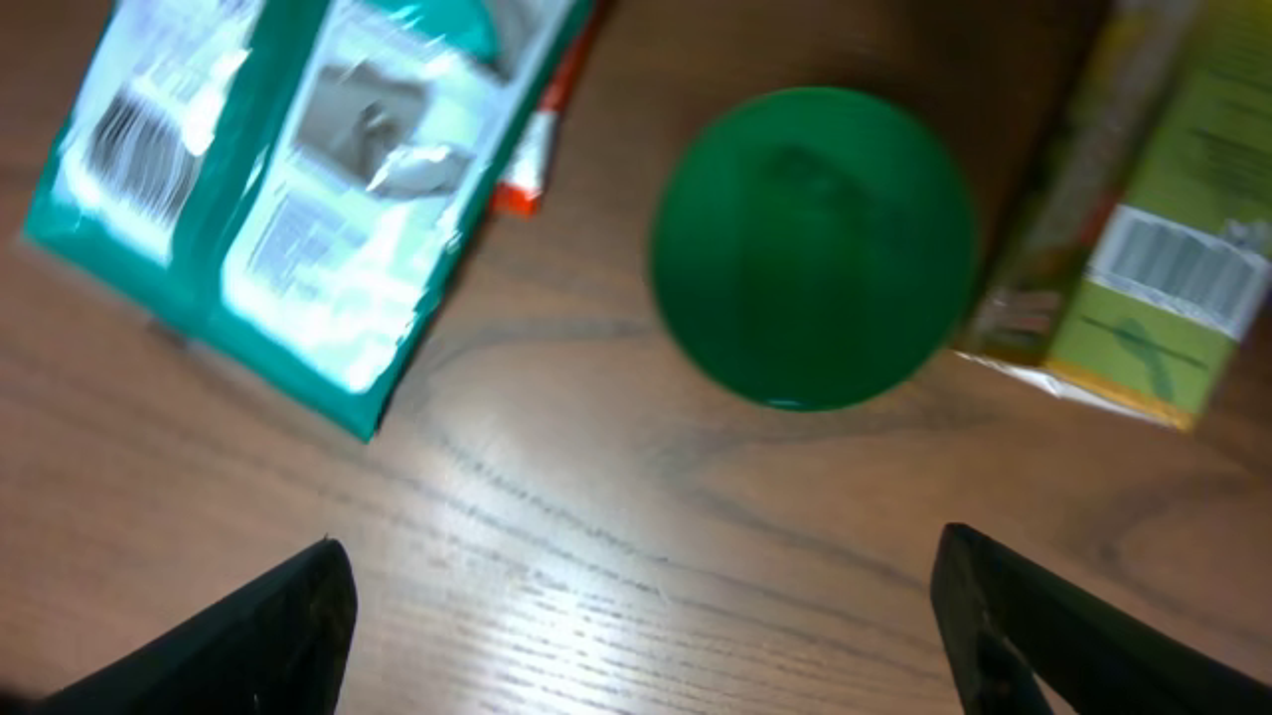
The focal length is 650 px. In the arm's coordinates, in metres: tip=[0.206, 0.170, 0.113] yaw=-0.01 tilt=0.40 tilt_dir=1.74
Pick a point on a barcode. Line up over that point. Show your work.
Barcode: at (144, 165)
Spot straight below the gripper: (658, 443)
Error right in the image: about -0.162 m
Error up in the image: about 0.088 m
Image right, in the arm's axes = (cos(yaw), sin(yaw)) = (cos(-0.01), sin(-0.01)) = (1.000, -0.010)
Image up, in the arm's axes = (-sin(yaw), cos(yaw)) = (0.010, 1.000)
Move = error right * image right + error up * image up = -0.162 * (1.000, -0.010) + 0.088 * (0.010, 1.000) = (-0.161, 0.090) m
New position = tip + move = (0.206, 0.170) + (-0.161, 0.090) = (0.045, 0.260) m
Distance to move = sqrt((-0.161)^2 + 0.090^2) = 0.184 m
Already lined up (within 0.02 m)? 0.184 >= 0.02, so no
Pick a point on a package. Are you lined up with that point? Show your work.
Package: at (1167, 294)
Spot straight below the gripper: (658, 443)
Error right in the image: about 0.122 m
Error up in the image: about 0.047 m
Image right, in the arm's axes = (cos(yaw), sin(yaw)) = (cos(-0.01), sin(-0.01)) = (1.000, -0.010)
Image up, in the arm's axes = (-sin(yaw), cos(yaw)) = (0.010, 1.000)
Move = error right * image right + error up * image up = 0.122 * (1.000, -0.010) + 0.047 * (0.010, 1.000) = (0.122, 0.046) m
New position = tip + move = (0.206, 0.170) + (0.122, 0.046) = (0.328, 0.216) m
Distance to move = sqrt(0.122^2 + 0.046^2) = 0.130 m
Lined up (within 0.02 m)? 0.130 >= 0.02, so no
